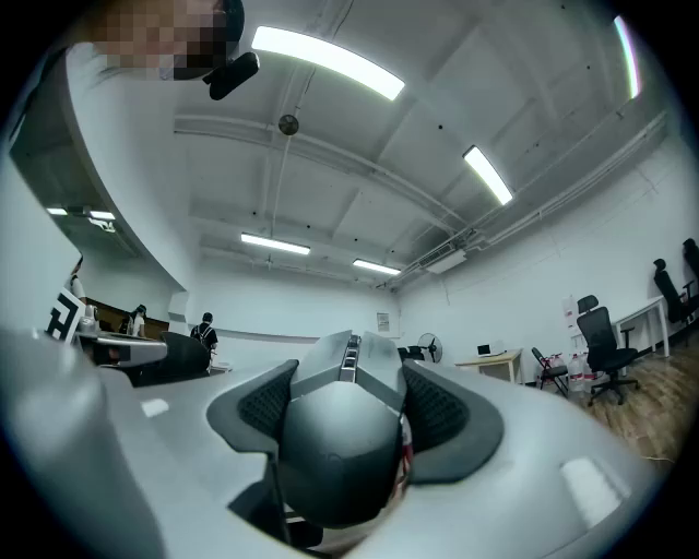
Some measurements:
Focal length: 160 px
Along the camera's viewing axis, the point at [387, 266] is 388.1 centimeters out.
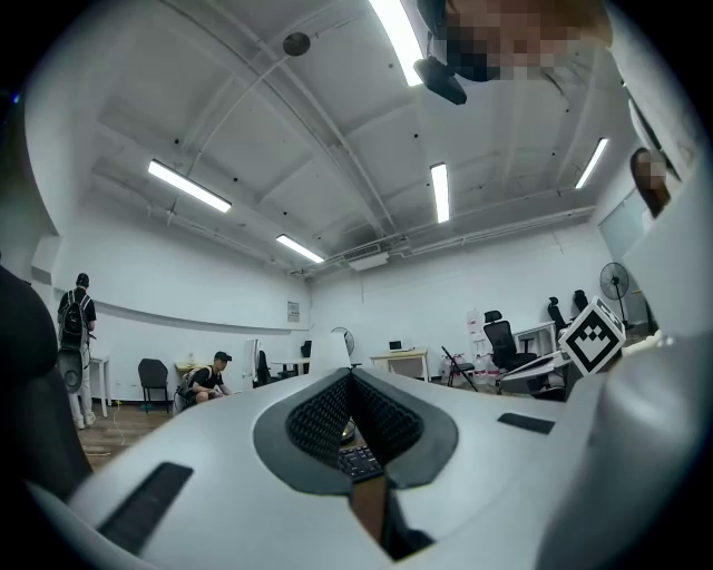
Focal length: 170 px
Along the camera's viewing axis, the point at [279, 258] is 419.2 centimeters out.
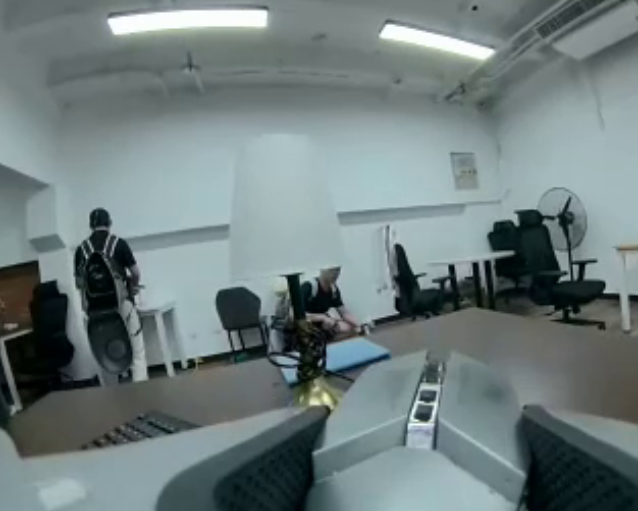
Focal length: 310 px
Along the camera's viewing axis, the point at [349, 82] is 397.2 centimeters out.
